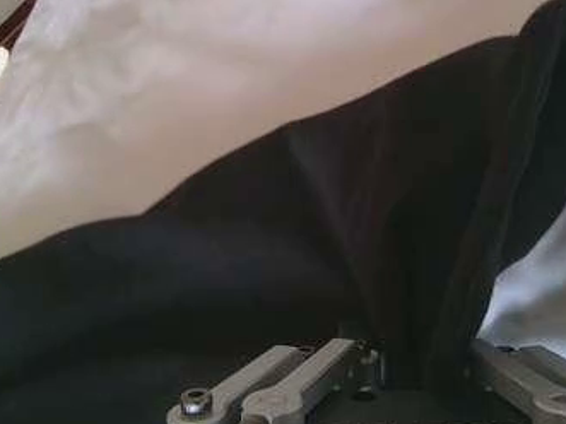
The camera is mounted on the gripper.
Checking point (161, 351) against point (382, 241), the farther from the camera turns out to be point (161, 351).
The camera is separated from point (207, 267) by 29.1 cm.
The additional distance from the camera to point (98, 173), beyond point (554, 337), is 29.2 cm.
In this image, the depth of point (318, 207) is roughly 26.4 cm.
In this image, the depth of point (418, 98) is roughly 22.7 cm.
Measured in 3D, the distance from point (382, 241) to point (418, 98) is 5.4 cm.
